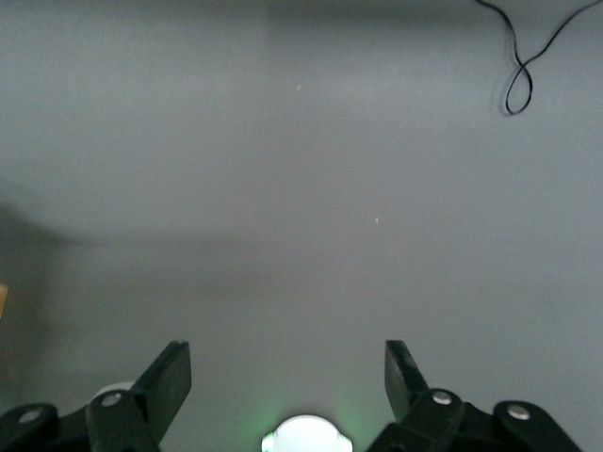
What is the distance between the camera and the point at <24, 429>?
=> Its depth is about 9.3cm.
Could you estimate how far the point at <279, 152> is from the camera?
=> It's 61.5cm away.
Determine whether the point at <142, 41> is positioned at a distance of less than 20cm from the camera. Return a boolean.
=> false
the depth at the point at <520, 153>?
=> I'd estimate 60.9cm.
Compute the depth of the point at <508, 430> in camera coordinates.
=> About 9.2cm from the camera.
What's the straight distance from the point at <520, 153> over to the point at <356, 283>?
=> Around 35.9cm.
